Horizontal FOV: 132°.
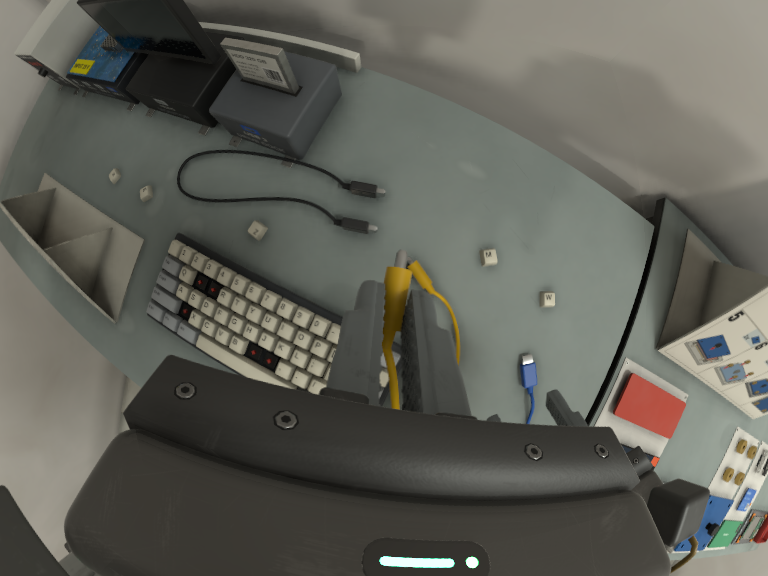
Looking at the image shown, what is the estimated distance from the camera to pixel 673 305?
13.59 inches

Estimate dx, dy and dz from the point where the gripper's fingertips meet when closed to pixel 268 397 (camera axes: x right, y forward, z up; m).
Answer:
(-0.026, -0.093, -0.013)

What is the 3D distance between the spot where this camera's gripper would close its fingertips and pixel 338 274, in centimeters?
20.7

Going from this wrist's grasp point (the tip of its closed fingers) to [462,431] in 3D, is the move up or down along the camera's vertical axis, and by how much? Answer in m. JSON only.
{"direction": "down", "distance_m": 0.022}

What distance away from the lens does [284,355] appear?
320mm

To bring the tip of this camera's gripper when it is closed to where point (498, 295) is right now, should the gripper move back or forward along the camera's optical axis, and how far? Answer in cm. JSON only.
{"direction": "forward", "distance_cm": 19.7}

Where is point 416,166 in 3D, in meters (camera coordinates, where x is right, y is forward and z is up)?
(0.036, 0.353, 0.135)

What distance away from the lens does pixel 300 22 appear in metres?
0.344

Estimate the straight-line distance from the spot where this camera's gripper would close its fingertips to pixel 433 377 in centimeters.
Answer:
6.1

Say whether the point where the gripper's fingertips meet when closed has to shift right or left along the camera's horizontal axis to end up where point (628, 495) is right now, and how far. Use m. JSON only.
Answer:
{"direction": "right", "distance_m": 0.049}

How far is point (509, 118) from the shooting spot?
15.92 inches

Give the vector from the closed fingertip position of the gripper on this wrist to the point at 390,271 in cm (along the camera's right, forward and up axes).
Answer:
(-0.1, -0.2, 1.5)

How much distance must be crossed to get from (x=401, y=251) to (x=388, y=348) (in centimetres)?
4.5

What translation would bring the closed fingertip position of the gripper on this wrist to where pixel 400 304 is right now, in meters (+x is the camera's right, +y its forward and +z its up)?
(0.003, -0.004, 0.000)

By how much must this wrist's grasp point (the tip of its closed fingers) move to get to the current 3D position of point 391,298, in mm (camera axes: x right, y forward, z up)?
(-1, -5, 3)

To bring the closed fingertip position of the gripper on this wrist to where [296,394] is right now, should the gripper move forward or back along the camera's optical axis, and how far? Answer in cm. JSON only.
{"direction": "back", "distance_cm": 9.0}

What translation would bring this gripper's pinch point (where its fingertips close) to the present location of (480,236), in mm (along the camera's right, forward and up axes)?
(101, 199, 64)

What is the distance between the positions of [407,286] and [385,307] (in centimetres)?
1.4

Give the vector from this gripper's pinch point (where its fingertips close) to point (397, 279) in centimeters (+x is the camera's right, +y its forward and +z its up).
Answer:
(0.2, -0.4, 1.1)
